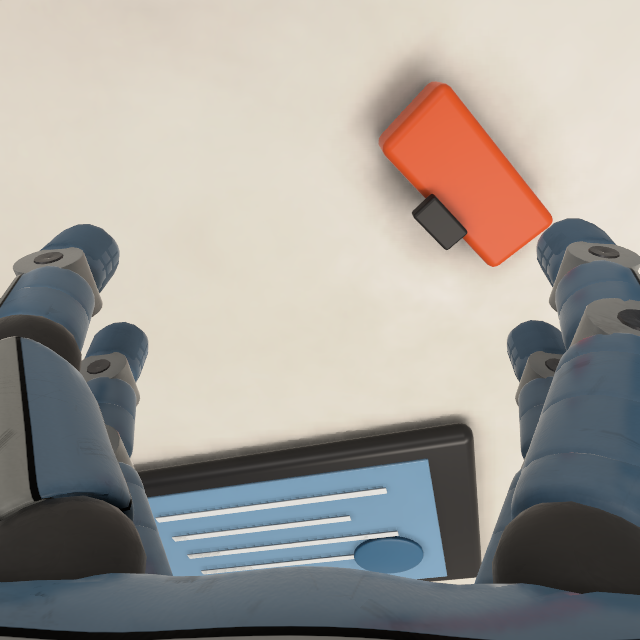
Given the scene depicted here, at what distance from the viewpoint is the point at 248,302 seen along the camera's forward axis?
34.0 centimetres

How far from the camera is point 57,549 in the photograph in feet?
0.132

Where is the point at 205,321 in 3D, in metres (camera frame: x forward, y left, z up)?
(0.352, 0.102, -0.001)

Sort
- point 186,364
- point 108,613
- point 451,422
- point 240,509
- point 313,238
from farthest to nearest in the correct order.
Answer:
point 240,509, point 451,422, point 186,364, point 313,238, point 108,613

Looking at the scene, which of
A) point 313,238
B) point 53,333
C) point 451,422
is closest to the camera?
point 53,333

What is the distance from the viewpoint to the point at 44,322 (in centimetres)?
7.8

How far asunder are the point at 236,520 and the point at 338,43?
48.9 cm

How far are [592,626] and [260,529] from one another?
1.701 feet

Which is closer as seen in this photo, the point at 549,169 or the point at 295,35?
the point at 295,35

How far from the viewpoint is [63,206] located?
29.7 centimetres

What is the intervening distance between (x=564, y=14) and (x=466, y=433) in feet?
1.102

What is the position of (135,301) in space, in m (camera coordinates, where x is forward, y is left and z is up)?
(0.342, 0.159, 0.016)

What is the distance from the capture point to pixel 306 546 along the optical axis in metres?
0.510

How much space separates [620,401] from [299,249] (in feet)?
0.892

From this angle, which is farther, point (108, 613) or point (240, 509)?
point (240, 509)

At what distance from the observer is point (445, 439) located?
1.310ft

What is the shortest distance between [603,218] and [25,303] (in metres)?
0.351

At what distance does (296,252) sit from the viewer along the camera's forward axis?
313 mm

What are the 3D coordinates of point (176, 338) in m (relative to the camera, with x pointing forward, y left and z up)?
(0.363, 0.132, -0.017)

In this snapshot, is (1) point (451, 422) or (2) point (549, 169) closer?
(2) point (549, 169)

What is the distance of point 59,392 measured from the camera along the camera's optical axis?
2.40 inches

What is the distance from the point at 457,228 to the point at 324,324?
14.3cm

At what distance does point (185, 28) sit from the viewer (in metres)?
0.235
